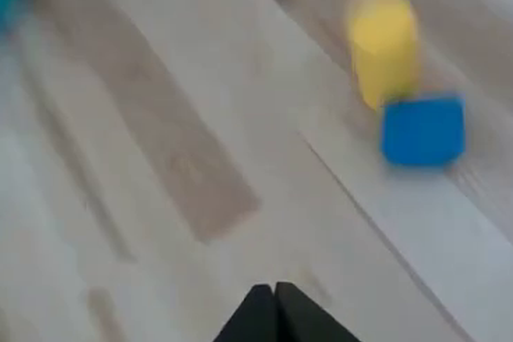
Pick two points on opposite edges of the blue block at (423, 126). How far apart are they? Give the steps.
True size ~ 3.3 cm
Edge pixels: (423, 99), (423, 165)
Apparent size = 165 - 99 = 66 px
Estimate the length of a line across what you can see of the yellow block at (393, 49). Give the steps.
True size ~ 3.1 cm
Edge pixels: (351, 56), (418, 45)
Apparent size = sqrt((418 - 351)**2 + (56 - 45)**2) = 68 px
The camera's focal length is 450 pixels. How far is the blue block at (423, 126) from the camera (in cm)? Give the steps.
Distance from the camera = focal length * true size / apparent size = 450 * 3.3 / 66 = 22.5 cm
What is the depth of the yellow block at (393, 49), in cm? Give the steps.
Distance from the camera = focal length * true size / apparent size = 450 * 3.1 / 68 = 20.5 cm
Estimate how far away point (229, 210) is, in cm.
28.2
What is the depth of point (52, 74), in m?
0.379
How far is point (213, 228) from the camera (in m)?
0.284
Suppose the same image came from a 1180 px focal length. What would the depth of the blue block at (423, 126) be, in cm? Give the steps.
Distance from the camera = focal length * true size / apparent size = 1180 * 3.3 / 66 = 59.0 cm
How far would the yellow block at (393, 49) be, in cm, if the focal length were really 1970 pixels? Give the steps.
Distance from the camera = focal length * true size / apparent size = 1970 * 3.1 / 68 = 89.8 cm
